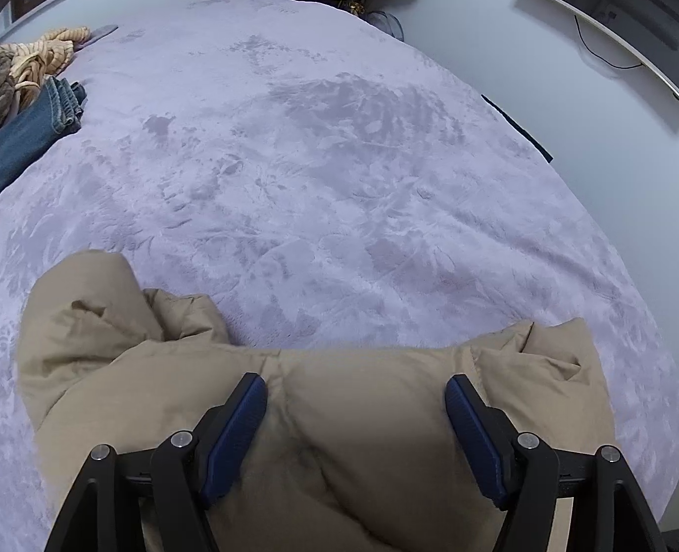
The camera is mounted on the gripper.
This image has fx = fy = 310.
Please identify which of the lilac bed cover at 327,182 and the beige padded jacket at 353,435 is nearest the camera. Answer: the beige padded jacket
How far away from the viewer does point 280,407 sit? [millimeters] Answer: 120 millimeters
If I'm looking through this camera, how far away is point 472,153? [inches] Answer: 13.0 inches
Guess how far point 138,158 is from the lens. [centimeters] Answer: 25.9 centimeters
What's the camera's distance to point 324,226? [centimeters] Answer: 25.2 centimeters
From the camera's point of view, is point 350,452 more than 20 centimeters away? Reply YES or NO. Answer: NO
